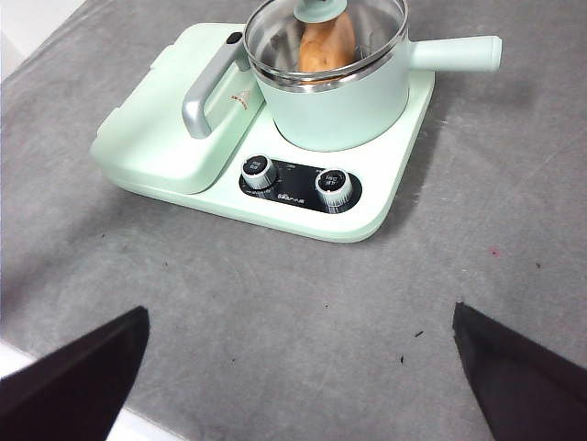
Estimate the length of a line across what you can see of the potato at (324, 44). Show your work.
Real size ≈ 5.9 cm
Opposite edges: (299, 51), (355, 36)
Size in the image = sqrt((355 - 299)^2 + (51 - 36)^2) = 58 px
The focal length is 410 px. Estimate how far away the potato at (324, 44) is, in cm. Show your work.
Depth = focal length * real size / size in the image = 410 * 5.9 / 58 = 41.7 cm
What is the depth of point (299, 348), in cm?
38.4
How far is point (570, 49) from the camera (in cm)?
50.4
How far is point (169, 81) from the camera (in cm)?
51.7
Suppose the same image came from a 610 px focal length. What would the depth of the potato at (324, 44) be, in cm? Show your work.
Depth = focal length * real size / size in the image = 610 * 5.9 / 58 = 62.1 cm
